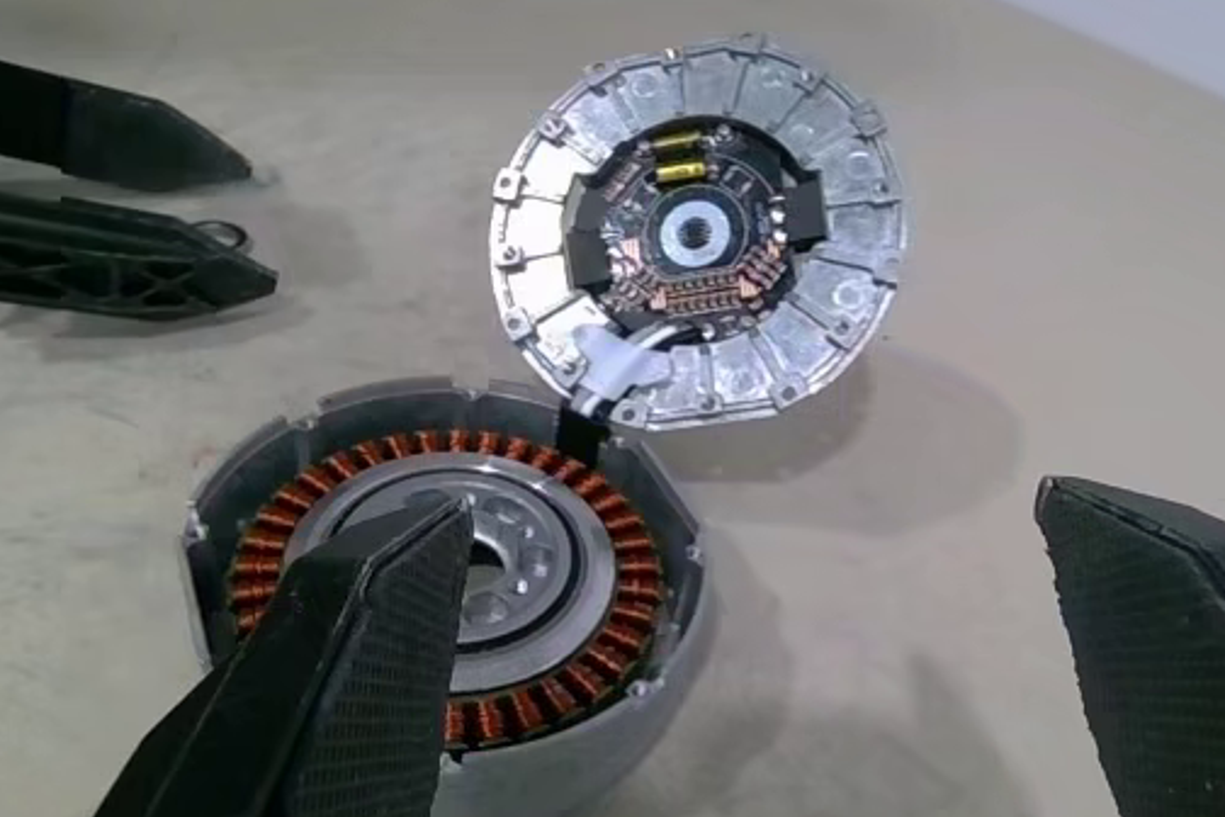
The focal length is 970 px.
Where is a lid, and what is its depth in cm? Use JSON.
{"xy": [696, 234], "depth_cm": 21.5}
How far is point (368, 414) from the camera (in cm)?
19.8
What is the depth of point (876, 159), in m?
0.207
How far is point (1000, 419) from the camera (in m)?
0.264
